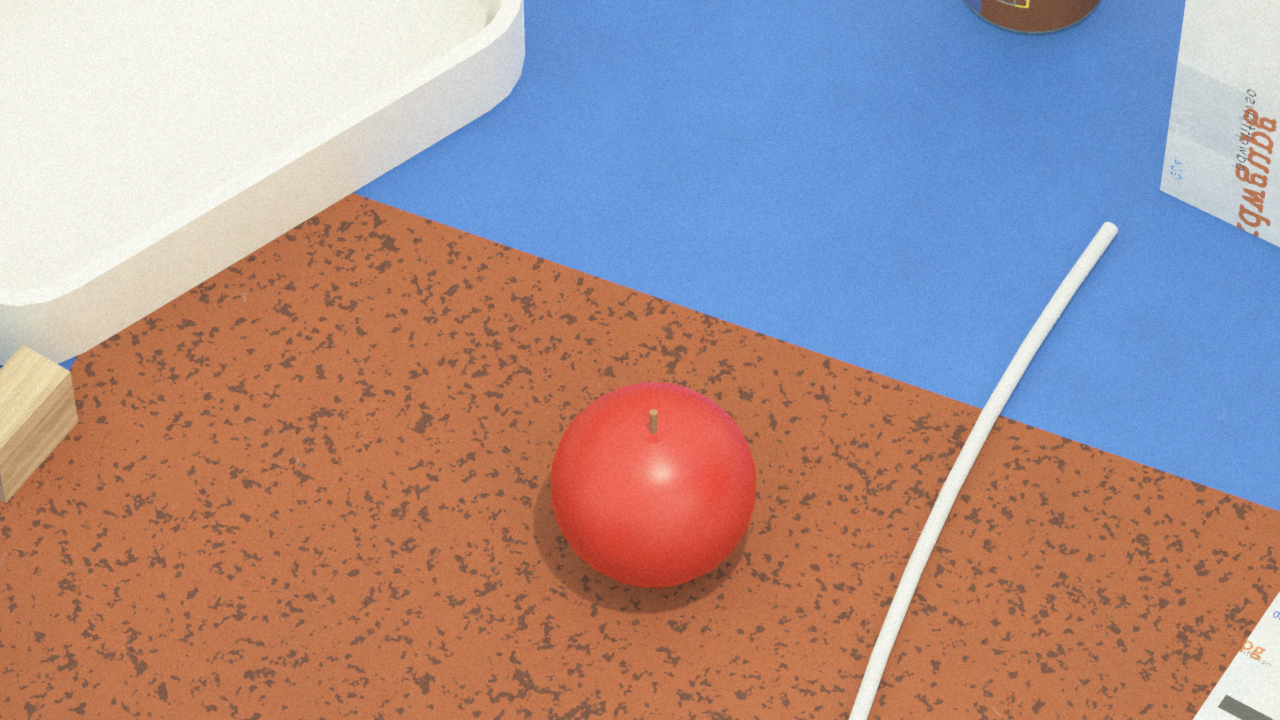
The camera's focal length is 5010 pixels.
Judging by eye, the point at (1235, 26) is 1.62 m from the camera.
Along the camera's viewing axis, the point at (342, 22) is 1.75 m out.
The camera sees the point at (171, 581) at a depth of 1.62 m.
Along the camera's viewing axis, the point at (151, 118) is 1.72 m out.
From the point at (835, 131) to the point at (342, 22) it is 0.18 m.
Relative to the camera, the point at (835, 131) sits at a depth of 1.72 m.
The camera is separated from the point at (30, 93) by 1.73 m.
